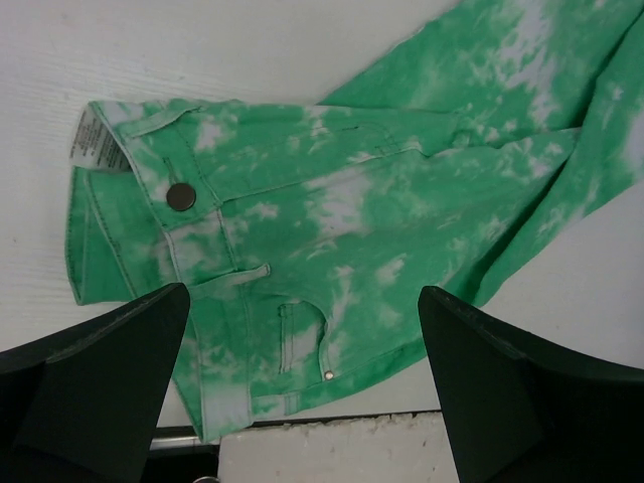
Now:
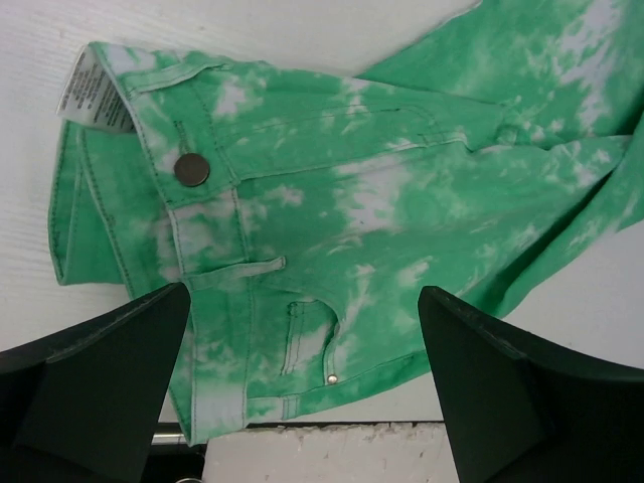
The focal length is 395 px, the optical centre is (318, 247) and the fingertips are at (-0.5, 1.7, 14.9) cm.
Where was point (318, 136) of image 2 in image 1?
[287, 158]
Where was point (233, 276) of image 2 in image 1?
[226, 284]
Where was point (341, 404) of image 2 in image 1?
[340, 397]
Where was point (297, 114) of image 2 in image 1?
[267, 141]
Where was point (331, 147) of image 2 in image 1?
[299, 166]
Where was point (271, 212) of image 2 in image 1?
[251, 226]
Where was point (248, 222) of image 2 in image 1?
[232, 236]
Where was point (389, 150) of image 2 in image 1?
[351, 163]
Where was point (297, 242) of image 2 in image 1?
[277, 250]
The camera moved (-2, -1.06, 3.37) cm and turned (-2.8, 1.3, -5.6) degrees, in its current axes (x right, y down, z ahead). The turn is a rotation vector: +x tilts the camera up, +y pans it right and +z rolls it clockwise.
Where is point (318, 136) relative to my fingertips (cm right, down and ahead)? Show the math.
Match in image 1: (287, 158)
Lens distortion: small
Without the rotation = (287, 158) rotated by (2.8, -1.3, 5.6) degrees = (287, 134)
Shift in x = 287 - 318 = -31 px
Pixels from centre = 287 - 318 = -31 px
Depth = (focal length * move right - pixels from centre * move ahead) / shift = (395 * (-2) - (-31) * 3.37) / (-31) = (-790 - (-104.47)) / (-31) = -685.53 / (-31) = 22.1 cm
Right of the camera = (x - centre x) * depth / focal length = (318 - 318) * 22.1 / 395 = 0.0 cm
Down from the camera = (y - centre y) * depth / focal length = (136 - 247) * 22.1 / 395 = -6.2 cm
Offset = (right, down, depth) - fingertips = (0.0, -6.2, 22.1) - (-0.5, 1.7, 14.9) = (0.5, -7.9, 7.2) cm
If I closed now, would that point be between the fingertips? no
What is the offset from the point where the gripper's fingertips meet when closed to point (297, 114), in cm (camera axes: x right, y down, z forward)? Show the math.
Match in image 1: (267, 141)
Lens distortion: small
Without the rotation = (267, 141) rotated by (2.8, -1.3, 5.6) degrees = (269, 115)
Shift in x = 269 - 297 = -28 px
Pixels from centre = 269 - 318 = -49 px
Depth = (focal length * move right - pixels from centre * move ahead) / shift = (395 * (-2) - (-49) * 3.37) / (-28) = (-790 - (-165.13)) / (-28) = -624.87 / (-28) = 22.3 cm
Right of the camera = (x - centre x) * depth / focal length = (297 - 318) * 22.3 / 395 = -1.2 cm
Down from the camera = (y - centre y) * depth / focal length = (114 - 247) * 22.3 / 395 = -7.5 cm
Offset = (right, down, depth) - fingertips = (-1.2, -7.5, 22.3) - (-0.5, 1.7, 14.9) = (-0.7, -9.2, 7.4) cm
If I closed now, would that point be between the fingertips? no
